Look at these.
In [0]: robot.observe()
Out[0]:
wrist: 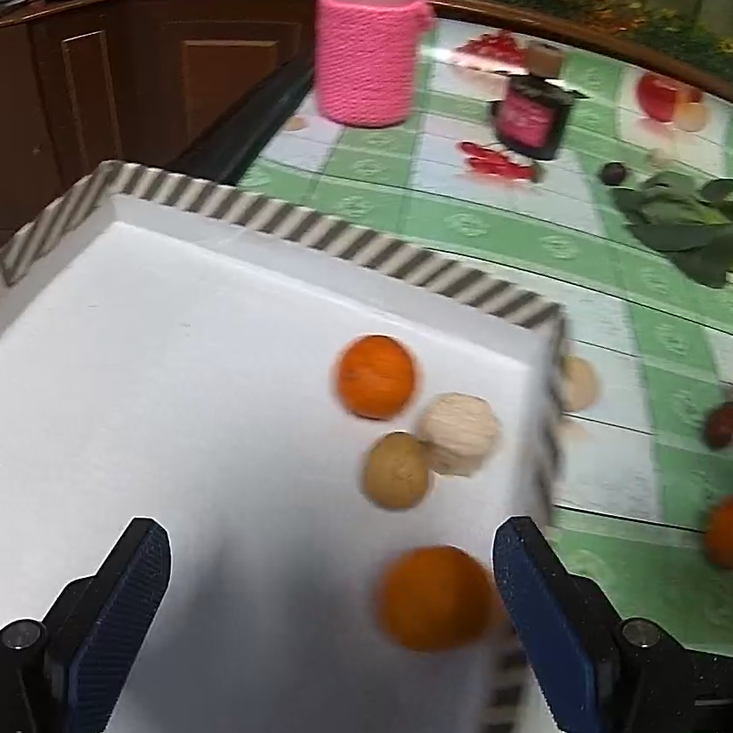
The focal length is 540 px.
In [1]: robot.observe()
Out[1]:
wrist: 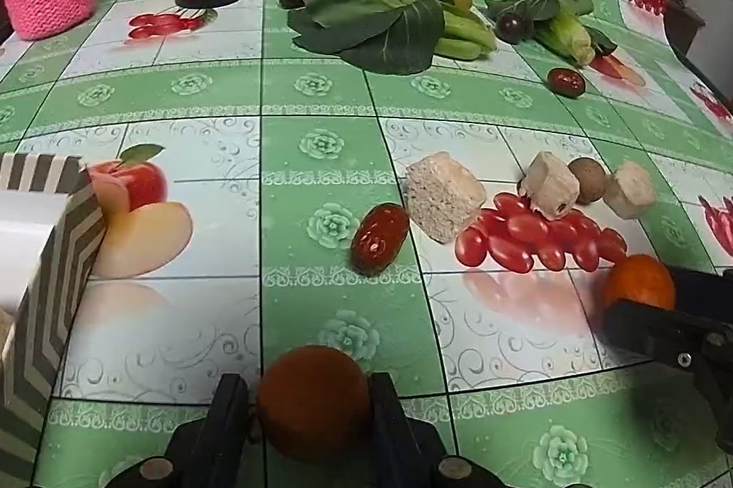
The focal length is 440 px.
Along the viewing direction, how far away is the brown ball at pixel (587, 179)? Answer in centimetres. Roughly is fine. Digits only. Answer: 17
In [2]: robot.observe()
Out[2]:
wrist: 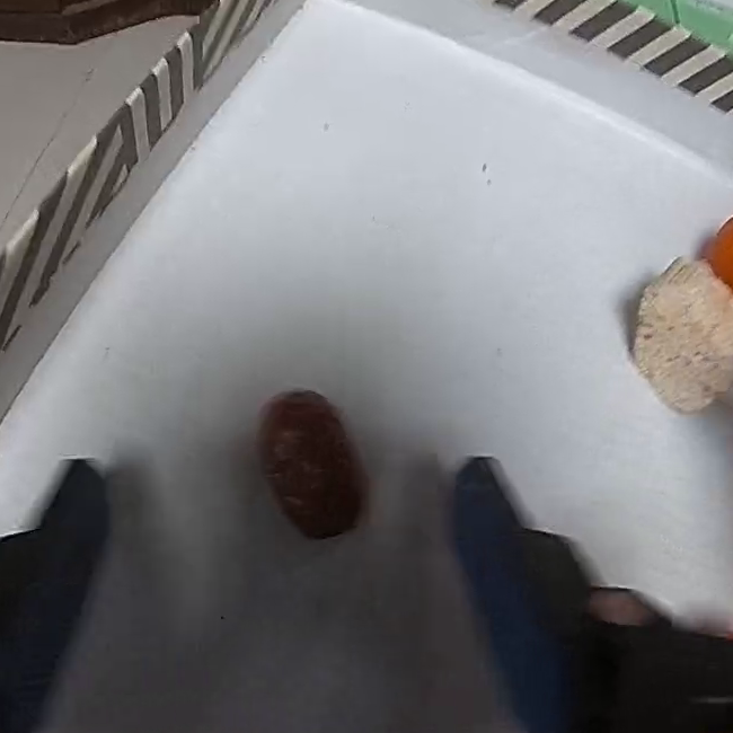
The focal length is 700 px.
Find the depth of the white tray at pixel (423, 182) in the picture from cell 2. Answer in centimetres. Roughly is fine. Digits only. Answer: 18
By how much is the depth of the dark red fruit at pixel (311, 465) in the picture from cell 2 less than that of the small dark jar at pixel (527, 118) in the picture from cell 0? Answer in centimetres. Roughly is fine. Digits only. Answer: 24
